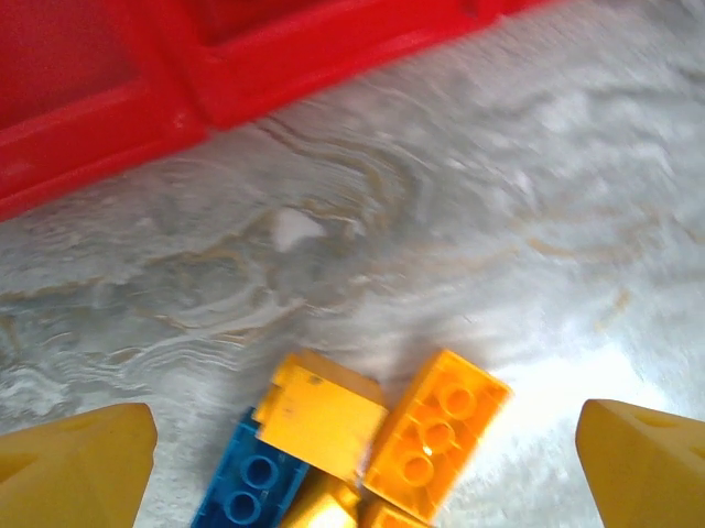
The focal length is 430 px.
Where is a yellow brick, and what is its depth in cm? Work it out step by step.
Location: (322, 413)
Edges: (272, 388), (373, 438)
Size in the image = sqrt((373 - 272)**2 + (438 - 388)**2) = 113 px
Real size ~ 4.3 cm
Depth = focal length * real size / size in the image = 430 * 4.3 / 113 = 16.4 cm
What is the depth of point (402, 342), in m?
0.193
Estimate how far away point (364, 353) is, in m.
0.193
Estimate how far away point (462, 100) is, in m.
0.193
